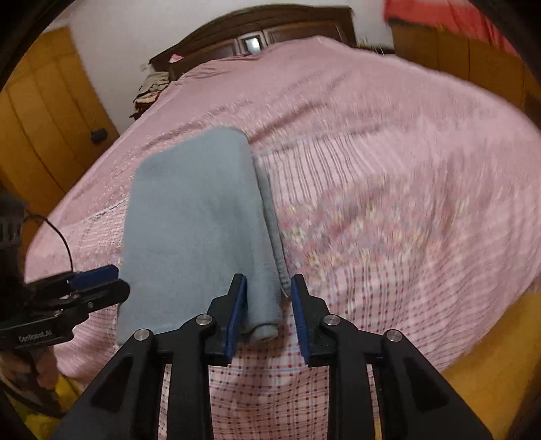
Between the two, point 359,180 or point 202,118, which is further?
point 202,118

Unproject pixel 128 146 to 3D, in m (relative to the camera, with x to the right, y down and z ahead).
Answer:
(-0.459, -0.265, 0.523)

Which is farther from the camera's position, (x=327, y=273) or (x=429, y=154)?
(x=429, y=154)

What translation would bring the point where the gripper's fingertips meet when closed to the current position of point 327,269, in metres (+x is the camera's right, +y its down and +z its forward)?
(0.036, -0.009, 0.004)

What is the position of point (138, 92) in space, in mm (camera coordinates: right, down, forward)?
(-1421, -1452, 1546)

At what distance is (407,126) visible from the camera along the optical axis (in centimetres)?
20.2

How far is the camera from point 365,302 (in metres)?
0.115

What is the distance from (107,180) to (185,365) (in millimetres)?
517

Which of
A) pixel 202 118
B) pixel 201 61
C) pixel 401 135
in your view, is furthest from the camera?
pixel 201 61

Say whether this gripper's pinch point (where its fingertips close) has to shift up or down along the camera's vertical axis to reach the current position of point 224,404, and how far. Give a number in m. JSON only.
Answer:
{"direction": "down", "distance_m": 0.077}

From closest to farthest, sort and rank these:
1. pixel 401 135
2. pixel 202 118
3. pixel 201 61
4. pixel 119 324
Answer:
pixel 119 324, pixel 401 135, pixel 202 118, pixel 201 61

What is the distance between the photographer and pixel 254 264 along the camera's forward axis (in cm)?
12.4

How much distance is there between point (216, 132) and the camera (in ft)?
0.667

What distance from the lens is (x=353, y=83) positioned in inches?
12.95

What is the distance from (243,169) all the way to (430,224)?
6.31 inches

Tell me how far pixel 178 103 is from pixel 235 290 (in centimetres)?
98.7

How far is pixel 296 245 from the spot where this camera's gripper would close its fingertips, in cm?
3.6

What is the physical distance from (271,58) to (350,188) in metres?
1.418

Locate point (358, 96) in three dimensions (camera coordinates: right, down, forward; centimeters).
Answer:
(15.1, -22.5, 28.2)

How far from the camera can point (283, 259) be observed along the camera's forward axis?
5.63 inches

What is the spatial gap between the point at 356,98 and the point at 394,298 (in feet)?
1.031

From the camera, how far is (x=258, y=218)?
0.465ft

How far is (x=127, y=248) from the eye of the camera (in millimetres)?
154

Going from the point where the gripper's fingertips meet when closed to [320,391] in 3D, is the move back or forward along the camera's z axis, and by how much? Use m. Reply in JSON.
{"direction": "back", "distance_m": 0.038}

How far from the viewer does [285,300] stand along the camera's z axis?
0.129 metres

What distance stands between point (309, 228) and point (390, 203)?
2.83 inches

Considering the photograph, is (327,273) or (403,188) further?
(403,188)
